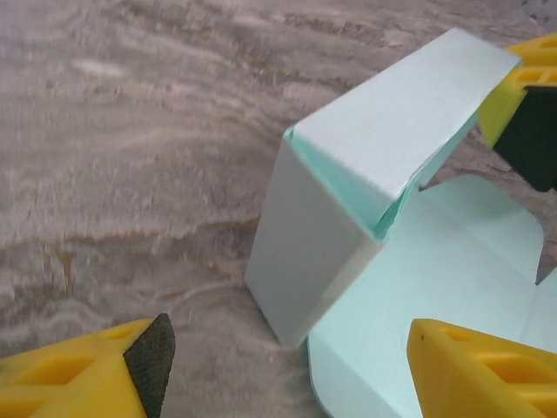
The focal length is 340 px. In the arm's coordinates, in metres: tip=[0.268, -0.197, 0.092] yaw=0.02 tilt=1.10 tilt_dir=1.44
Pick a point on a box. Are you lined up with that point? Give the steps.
Box: at (348, 200)
Where the gripper would land if lowered vertically: (241, 385)
Offset right in the picture ≈ 0.013 m
Offset up in the picture ≈ 0.034 m
Picture right, in the arm's axes = (cos(yaw), sin(yaw)) = (cos(0.02), sin(0.02)) = (1.000, 0.020)
Picture up, in the arm's axes = (-sin(yaw), cos(yaw)) = (-0.020, 1.000)
Move = offset right * picture right + offset up * picture up = 0.013 * (1.000, 0.020) + 0.034 * (-0.020, 1.000) = (0.012, 0.034) m
New position = tip + move = (0.268, -0.197) + (0.012, 0.034) = (0.280, -0.163) m
Distance to move = sqrt(0.012^2 + 0.034^2) = 0.036 m
Lined up (within 0.02 m)? 0.036 >= 0.02, so no
